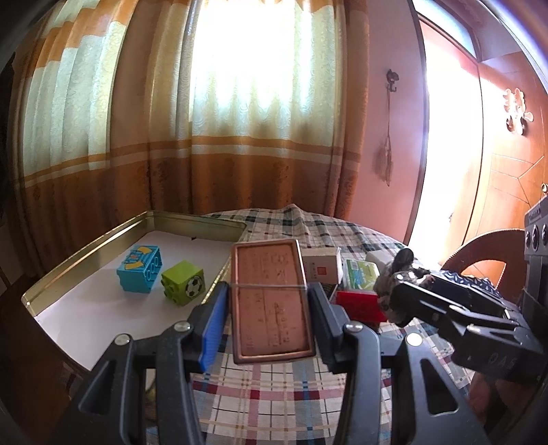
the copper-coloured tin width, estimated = 1.6 inches
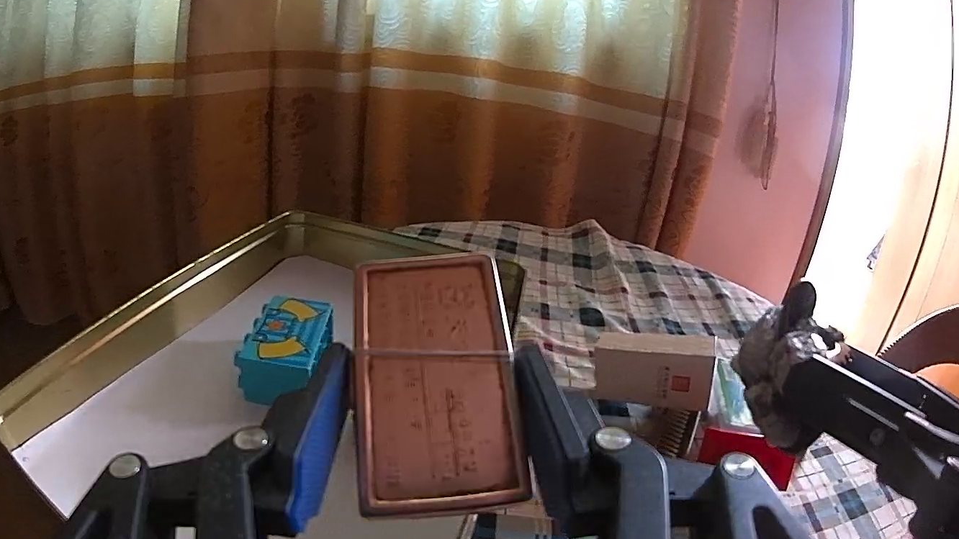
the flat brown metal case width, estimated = 1.6 inches
